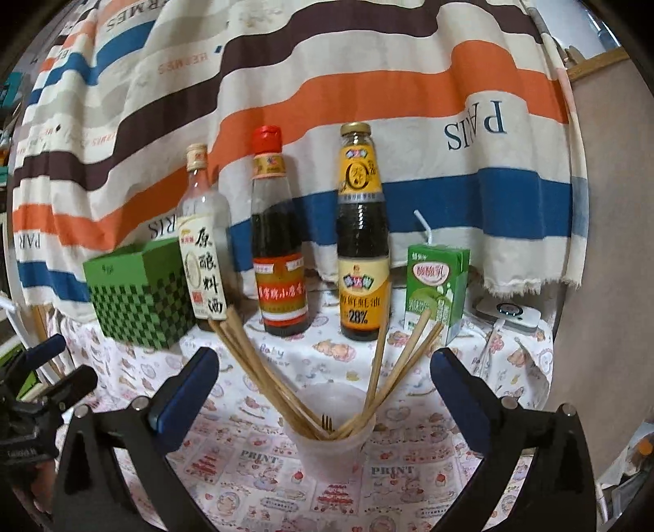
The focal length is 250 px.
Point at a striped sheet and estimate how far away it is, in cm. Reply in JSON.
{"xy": [464, 95], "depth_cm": 17.9}
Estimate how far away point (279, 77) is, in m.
0.255
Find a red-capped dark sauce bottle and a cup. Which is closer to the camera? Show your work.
Red-capped dark sauce bottle: at (278, 259), depth ≈ 27.9 cm
Cup: at (332, 462), depth ≈ 20.6 cm
Compare the depths: 20.6 < 27.9
Closer: cup
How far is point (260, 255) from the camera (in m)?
0.281
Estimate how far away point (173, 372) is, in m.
0.315
